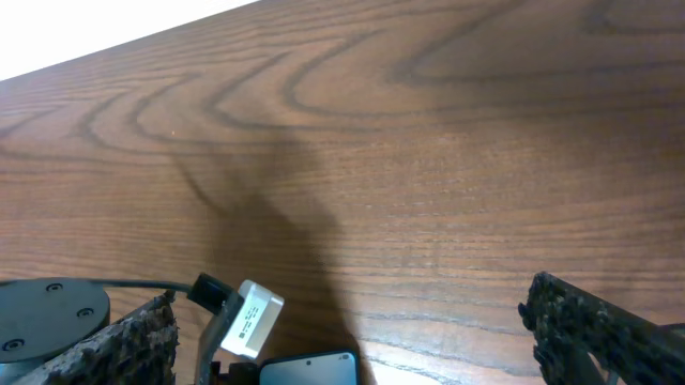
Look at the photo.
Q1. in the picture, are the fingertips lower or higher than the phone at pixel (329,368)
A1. higher

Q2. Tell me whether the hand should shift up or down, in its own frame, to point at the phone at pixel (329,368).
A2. down

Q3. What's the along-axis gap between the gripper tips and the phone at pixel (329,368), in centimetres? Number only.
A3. 10.9

